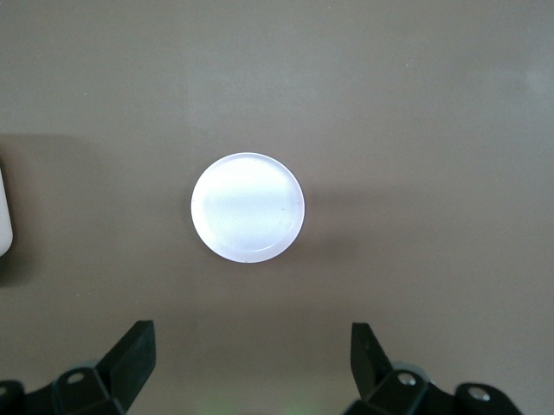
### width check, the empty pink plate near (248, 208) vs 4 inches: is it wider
Yes.

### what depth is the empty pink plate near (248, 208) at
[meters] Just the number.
0.563

